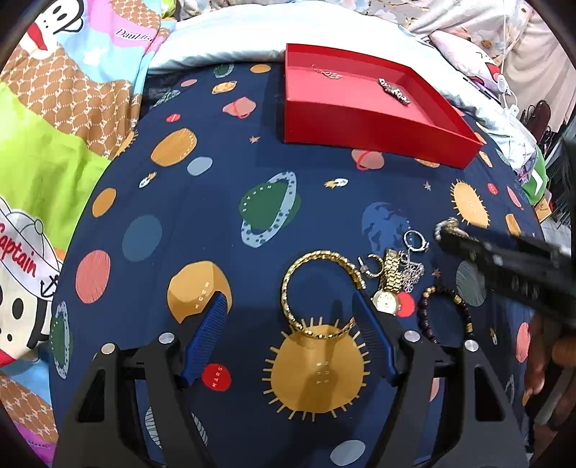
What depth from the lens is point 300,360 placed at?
12.2 cm

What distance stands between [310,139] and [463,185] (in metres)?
0.196

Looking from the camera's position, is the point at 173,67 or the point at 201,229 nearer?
the point at 201,229

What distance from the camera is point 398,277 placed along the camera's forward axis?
0.464 feet

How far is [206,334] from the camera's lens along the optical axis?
0.085 metres

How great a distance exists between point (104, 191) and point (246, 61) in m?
0.323

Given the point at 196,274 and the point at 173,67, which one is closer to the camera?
the point at 196,274

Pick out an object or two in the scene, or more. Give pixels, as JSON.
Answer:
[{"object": "gold chain bracelet", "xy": [316, 292]}]

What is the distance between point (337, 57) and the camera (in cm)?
28.9

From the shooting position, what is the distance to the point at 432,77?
12.91 inches

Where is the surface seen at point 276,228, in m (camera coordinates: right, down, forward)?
(-0.009, -0.004, 0.162)

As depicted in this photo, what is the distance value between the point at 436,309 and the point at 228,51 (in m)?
0.461

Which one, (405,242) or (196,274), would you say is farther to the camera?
(405,242)

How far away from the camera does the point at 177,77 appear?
0.322 metres

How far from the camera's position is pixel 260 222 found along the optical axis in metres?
0.164

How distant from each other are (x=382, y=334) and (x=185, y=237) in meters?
0.144

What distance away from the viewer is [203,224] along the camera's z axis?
0.526 ft

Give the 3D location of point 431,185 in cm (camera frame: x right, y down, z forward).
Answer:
(15.3, -5.1, 19.6)
